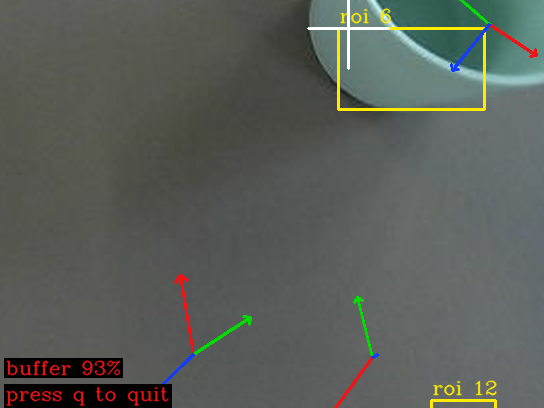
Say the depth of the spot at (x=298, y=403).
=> It's about 27.7 centimeters away.
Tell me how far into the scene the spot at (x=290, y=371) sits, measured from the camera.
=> 27.7 centimeters, roughly.
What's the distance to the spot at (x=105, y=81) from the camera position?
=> Estimated at 27.4 centimeters.
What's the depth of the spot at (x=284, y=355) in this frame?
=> The depth is 27.7 centimeters.
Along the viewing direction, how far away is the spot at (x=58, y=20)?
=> Its depth is about 27.3 centimeters.
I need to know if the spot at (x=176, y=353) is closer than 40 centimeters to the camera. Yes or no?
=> yes
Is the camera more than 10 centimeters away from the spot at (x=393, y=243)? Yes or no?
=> yes
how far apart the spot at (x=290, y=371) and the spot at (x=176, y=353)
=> Looks like 3.4 centimeters.
